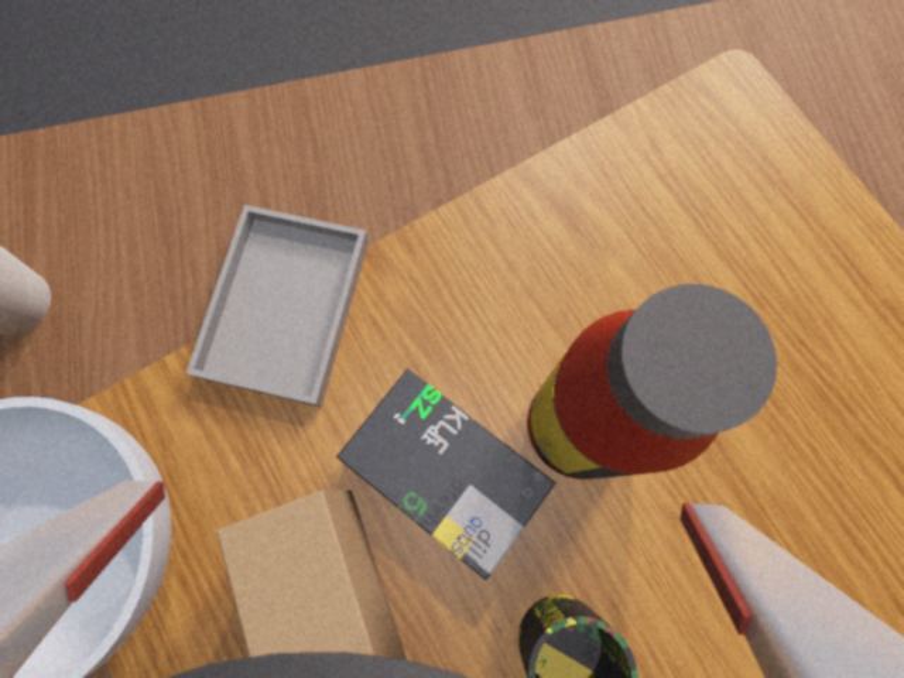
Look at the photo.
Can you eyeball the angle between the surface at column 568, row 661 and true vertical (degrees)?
about 90 deg
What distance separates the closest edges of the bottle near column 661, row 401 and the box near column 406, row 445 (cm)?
about 0.5 centimeters
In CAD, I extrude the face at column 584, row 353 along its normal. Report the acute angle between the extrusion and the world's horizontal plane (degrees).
about 18 deg
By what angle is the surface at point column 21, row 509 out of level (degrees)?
about 0 deg
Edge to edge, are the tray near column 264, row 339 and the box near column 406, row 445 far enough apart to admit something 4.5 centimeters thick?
no
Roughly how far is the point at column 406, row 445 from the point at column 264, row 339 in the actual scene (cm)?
about 7.7 centimeters
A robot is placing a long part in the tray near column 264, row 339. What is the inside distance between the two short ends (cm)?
about 6.9 centimeters
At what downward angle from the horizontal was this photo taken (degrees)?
about 76 deg
